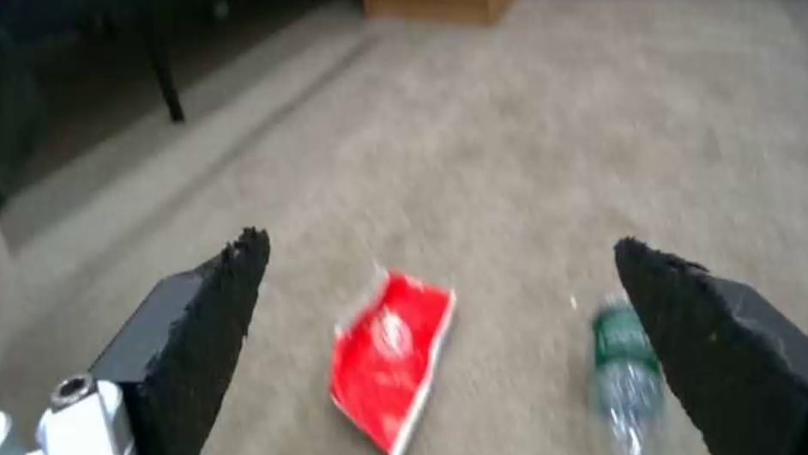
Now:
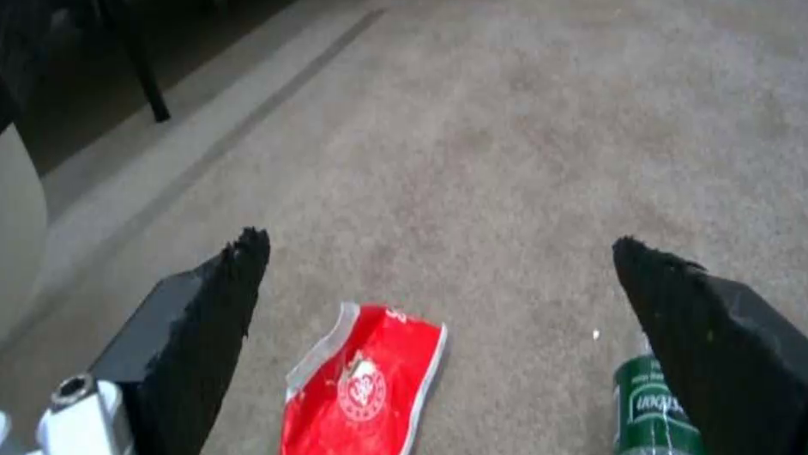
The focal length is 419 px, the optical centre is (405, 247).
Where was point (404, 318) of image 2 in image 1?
[421, 285]
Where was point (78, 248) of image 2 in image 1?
[112, 229]
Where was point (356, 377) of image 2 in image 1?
[386, 325]
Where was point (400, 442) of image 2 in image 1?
[422, 375]
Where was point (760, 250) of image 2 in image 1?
[698, 244]
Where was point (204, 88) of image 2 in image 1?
[215, 96]
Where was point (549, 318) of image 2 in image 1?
[536, 290]
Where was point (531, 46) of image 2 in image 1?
[515, 77]
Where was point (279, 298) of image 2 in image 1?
[307, 273]
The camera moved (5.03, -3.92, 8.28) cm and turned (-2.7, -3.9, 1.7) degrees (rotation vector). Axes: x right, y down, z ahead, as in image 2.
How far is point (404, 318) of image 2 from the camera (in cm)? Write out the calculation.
In image 1: (421, 285)
Lens distortion: small, but non-square pixels can throw off triangulation
Depth by eye ≈ 38.0 cm
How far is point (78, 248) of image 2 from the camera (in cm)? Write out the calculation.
In image 1: (112, 229)
Lens distortion: small
Corrected for the turn = (112, 229) rotated by (2.7, 3.9, -1.7) degrees = (151, 218)
Disparity in x = 151 − 78 = 73 px
Pixels from centre = 151 − 405 = -254 px
Depth = (focal length × move right − pixels from centre × move ahead) / disparity = (419 × 5.03 − (-254) × 8.28) / 73 = (2107.57 − (-2103.12)) / 73 = 4210.69 / 73 = 57.7 cm
